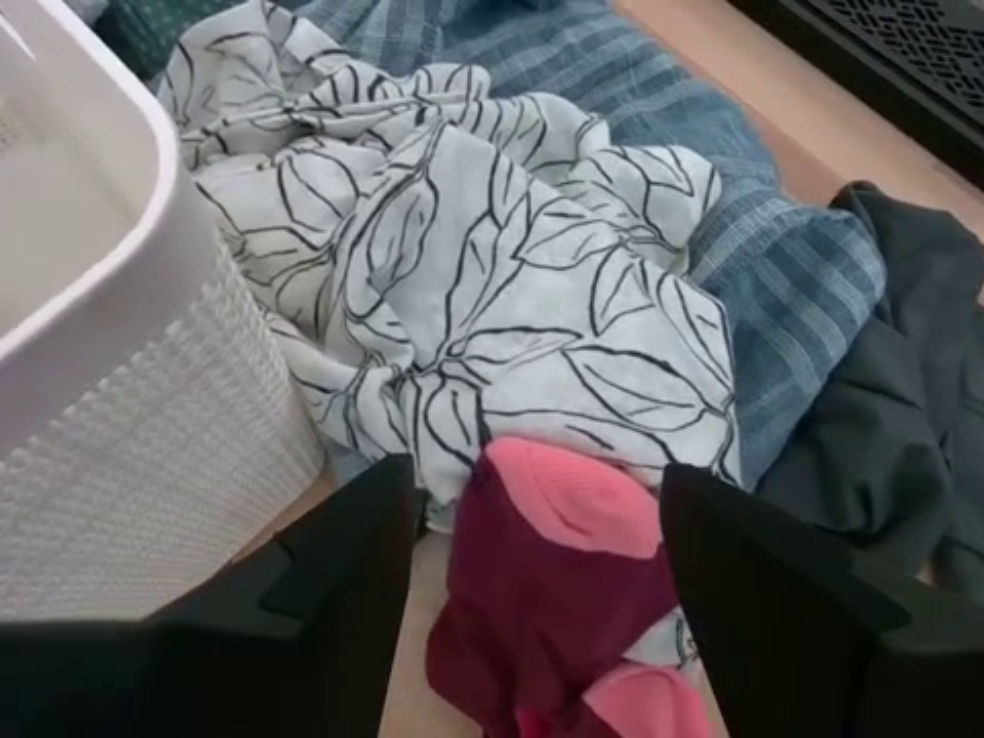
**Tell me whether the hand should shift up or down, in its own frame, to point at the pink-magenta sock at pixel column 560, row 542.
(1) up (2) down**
2

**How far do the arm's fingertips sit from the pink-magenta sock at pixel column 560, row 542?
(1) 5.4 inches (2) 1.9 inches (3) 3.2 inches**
3

